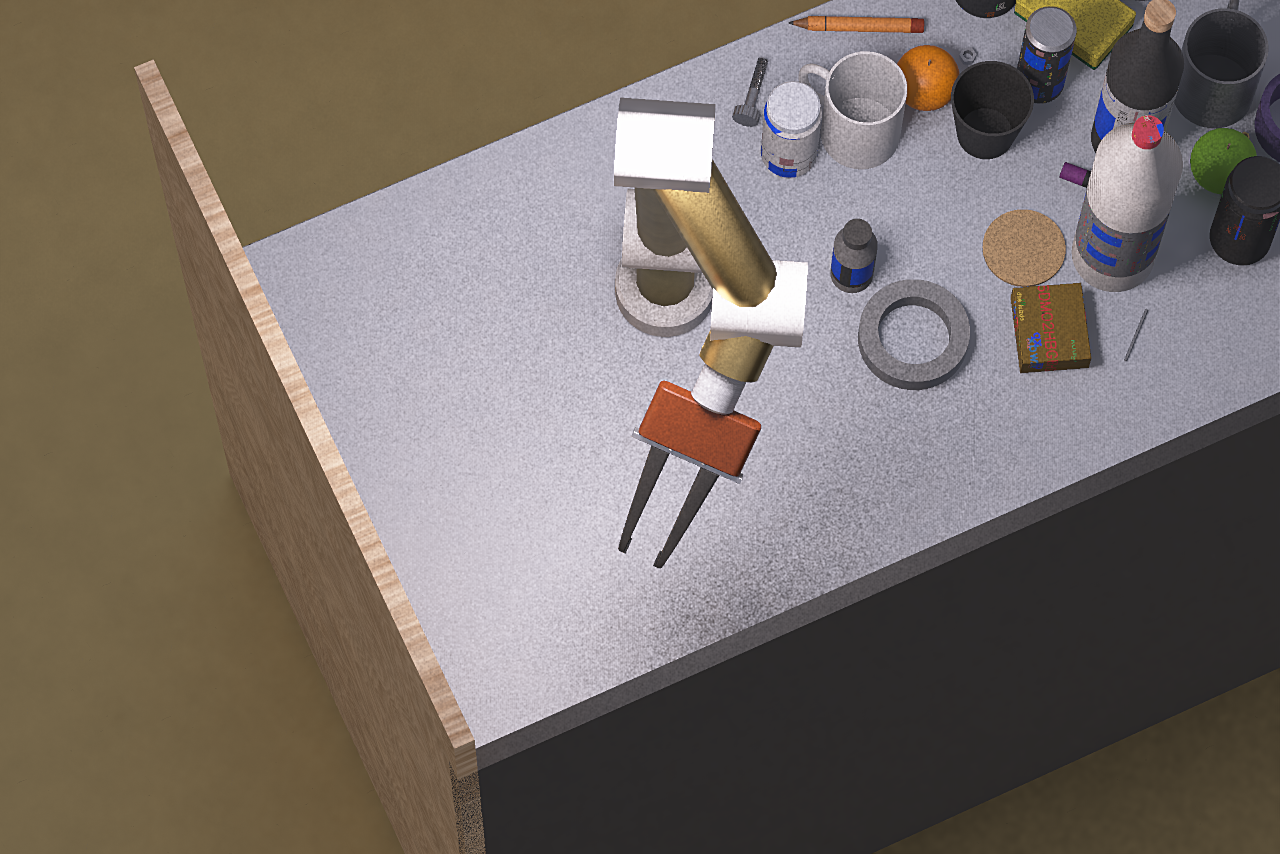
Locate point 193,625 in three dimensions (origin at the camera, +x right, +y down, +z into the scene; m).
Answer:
(-0.525, 0.233, 5.010)

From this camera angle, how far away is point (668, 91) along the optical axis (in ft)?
14.954

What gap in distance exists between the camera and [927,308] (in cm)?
447.0

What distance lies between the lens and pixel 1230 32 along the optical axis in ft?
14.827

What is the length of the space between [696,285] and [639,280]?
0.066m

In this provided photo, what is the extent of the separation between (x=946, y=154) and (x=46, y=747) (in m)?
1.284

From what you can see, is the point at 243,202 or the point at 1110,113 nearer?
the point at 1110,113

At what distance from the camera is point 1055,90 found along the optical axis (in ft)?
14.862

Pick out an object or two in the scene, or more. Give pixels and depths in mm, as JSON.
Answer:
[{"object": "bottle", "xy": [1126, 205], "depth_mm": 4274}]

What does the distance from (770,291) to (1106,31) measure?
2.496 ft

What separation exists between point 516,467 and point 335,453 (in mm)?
522

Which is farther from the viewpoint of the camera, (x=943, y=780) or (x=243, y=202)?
(x=243, y=202)

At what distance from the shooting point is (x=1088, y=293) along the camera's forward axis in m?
4.478

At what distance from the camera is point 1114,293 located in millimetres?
4478

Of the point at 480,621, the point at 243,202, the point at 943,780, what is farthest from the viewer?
the point at 243,202

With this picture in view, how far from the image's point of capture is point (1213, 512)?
4.244 meters

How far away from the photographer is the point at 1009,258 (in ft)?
14.722

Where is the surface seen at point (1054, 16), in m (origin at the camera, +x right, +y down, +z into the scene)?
(0.432, -0.428, 4.445)
